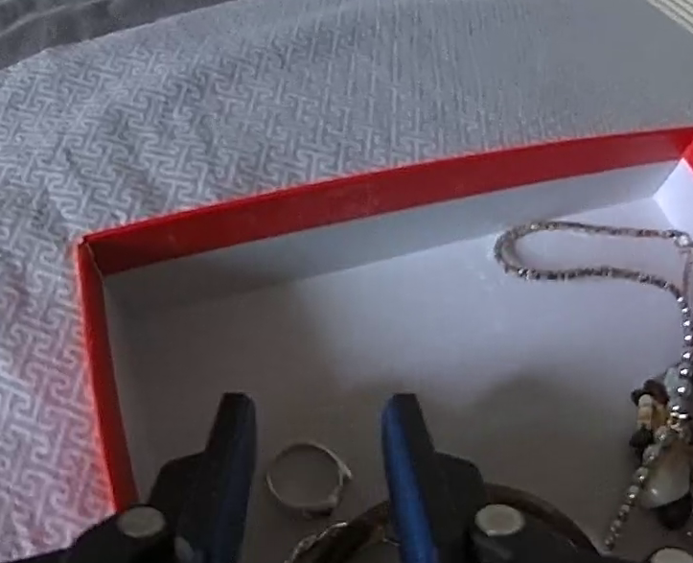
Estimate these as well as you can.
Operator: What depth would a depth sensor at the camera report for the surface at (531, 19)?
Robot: 276 millimetres
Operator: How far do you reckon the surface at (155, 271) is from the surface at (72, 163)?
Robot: 68 millimetres
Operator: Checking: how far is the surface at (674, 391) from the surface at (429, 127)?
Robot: 126 millimetres
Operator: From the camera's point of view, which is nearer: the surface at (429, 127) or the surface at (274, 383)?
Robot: The surface at (274, 383)
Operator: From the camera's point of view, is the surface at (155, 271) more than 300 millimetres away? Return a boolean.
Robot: False
